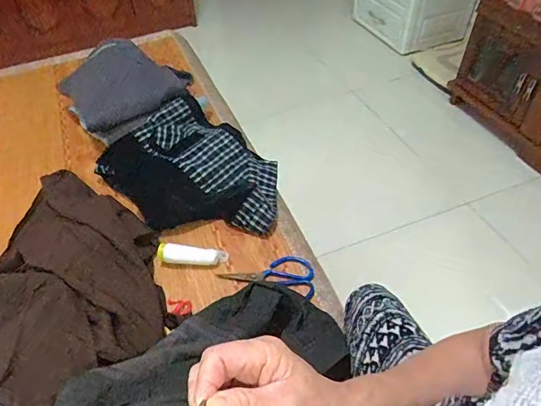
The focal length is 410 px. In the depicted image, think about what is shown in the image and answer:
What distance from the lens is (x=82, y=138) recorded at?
1.111 metres

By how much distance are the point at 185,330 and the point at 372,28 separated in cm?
204.0

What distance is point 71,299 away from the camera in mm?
655

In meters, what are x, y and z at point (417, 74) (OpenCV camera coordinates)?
(0.728, -0.643, 2.070)

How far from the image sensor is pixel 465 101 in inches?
71.90

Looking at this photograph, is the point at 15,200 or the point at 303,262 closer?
the point at 303,262

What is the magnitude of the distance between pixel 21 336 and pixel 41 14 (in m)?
1.935

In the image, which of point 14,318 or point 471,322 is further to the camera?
point 471,322

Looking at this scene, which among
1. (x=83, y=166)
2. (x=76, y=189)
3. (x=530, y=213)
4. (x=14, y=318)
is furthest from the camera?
(x=530, y=213)

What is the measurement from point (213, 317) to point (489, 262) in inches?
53.26

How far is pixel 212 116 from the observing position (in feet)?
3.839

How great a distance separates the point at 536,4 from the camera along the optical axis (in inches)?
55.30

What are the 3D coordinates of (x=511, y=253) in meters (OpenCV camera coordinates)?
(0.907, 0.191, 1.582)

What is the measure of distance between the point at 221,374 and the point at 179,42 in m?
1.319

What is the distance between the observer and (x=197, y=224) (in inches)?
35.34

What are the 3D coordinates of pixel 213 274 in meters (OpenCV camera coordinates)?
(-0.115, 0.142, 0.805)

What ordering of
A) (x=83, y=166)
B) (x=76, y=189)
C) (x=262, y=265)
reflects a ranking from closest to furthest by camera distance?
(x=262, y=265) < (x=76, y=189) < (x=83, y=166)

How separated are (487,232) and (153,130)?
4.156ft

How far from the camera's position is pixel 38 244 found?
0.754 m

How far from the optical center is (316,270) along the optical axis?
82.5 cm

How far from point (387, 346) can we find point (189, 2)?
7.253ft

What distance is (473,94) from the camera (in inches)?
70.63

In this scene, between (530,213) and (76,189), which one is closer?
(76,189)
